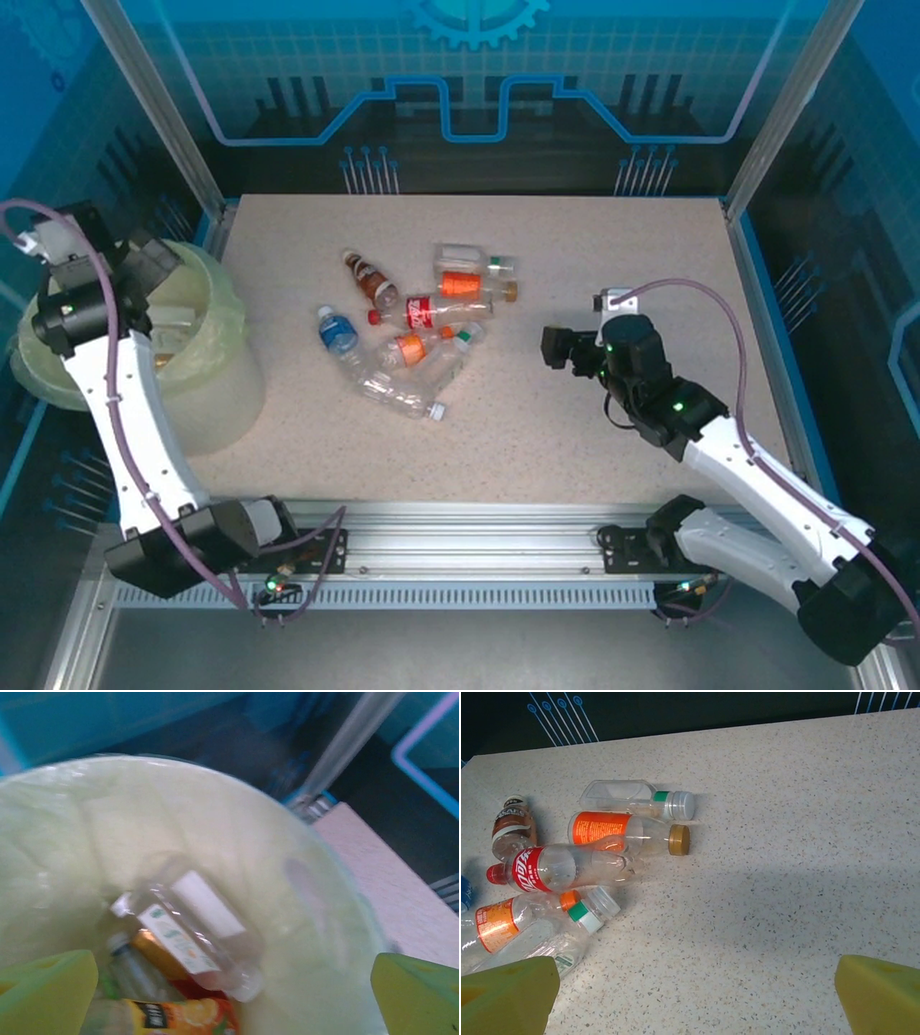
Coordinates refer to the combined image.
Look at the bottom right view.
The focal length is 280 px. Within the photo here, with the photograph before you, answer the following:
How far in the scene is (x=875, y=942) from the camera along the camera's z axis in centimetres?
26.8

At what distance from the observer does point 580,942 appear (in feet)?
1.03

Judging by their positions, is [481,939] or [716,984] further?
[481,939]

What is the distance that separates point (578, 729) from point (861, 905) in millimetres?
612

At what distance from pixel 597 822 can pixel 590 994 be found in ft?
0.67

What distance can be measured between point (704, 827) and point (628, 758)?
249mm

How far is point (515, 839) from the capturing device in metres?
0.39

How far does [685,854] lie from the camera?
367 millimetres

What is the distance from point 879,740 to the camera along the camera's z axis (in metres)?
0.42

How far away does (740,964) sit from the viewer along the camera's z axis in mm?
285

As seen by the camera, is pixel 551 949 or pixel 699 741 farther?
pixel 699 741

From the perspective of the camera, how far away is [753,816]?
1.280 ft

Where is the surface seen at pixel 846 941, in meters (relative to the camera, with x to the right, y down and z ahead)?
(0.153, 0.074, 0.275)

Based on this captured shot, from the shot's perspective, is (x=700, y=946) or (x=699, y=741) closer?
(x=700, y=946)

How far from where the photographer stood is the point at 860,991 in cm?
8.1

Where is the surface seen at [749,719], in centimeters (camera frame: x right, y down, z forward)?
(10.7, -27.2, 51.5)

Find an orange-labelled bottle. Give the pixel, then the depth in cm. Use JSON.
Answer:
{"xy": [625, 832], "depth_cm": 35.2}

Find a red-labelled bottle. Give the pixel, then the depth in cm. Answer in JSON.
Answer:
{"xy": [553, 865], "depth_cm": 34.0}

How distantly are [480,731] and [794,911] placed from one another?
0.77m
